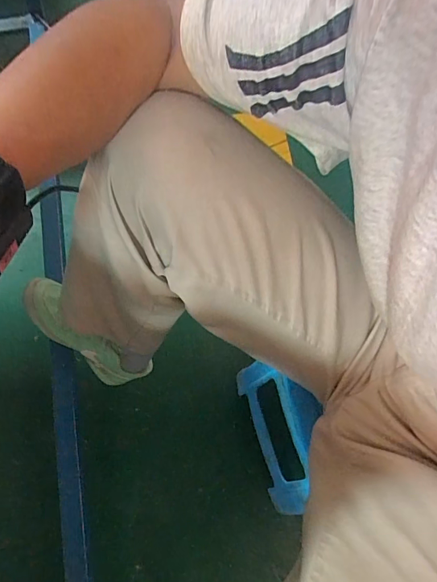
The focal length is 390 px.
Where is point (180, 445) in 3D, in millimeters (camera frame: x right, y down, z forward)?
(-96, 396, 905)

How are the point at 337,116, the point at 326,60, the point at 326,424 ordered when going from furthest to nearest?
the point at 326,424, the point at 337,116, the point at 326,60

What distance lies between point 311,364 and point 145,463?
22.79 inches

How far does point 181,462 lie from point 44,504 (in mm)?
342

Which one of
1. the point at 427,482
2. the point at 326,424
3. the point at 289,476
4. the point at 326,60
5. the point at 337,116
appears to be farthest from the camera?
the point at 289,476

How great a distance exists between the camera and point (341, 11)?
270 millimetres

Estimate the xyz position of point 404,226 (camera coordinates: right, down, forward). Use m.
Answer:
(0.123, -0.036, 0.305)

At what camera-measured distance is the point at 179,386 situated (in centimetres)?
93.5

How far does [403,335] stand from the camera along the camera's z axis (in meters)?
0.335

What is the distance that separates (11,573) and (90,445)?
32.4 cm

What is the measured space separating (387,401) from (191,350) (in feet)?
1.799

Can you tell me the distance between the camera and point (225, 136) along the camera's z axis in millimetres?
341

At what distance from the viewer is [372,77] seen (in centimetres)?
27.7

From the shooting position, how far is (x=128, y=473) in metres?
0.849

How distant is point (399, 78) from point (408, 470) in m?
0.349

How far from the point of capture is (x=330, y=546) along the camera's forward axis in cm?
32.6

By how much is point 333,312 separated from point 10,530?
0.820m

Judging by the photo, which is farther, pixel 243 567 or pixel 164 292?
pixel 243 567

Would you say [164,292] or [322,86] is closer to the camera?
[322,86]

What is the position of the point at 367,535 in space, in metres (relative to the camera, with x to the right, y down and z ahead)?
(0.133, 0.222, 0.327)

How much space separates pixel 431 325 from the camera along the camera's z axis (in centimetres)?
29.5

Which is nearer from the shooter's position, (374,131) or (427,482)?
(374,131)

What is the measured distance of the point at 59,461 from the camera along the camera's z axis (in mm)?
818
